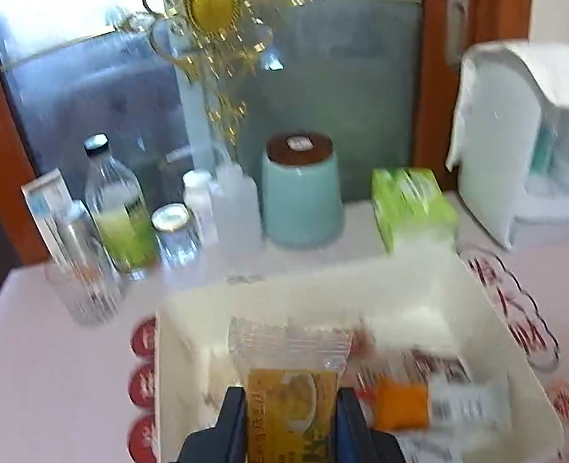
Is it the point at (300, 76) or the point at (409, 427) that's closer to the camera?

The point at (409, 427)

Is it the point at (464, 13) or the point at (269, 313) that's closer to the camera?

The point at (269, 313)

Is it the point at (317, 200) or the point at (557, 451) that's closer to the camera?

The point at (557, 451)

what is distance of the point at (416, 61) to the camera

21.8 in

